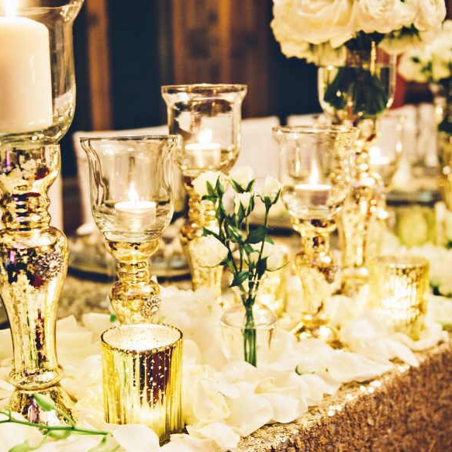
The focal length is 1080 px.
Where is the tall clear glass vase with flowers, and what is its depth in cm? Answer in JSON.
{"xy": [241, 255], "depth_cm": 86.8}
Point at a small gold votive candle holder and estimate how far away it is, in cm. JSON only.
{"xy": [144, 377], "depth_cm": 76.8}
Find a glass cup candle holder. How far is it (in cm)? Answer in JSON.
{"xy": [20, 160], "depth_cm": 75.8}
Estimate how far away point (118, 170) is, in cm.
81.7
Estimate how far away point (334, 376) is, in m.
0.907
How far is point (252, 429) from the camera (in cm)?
81.2
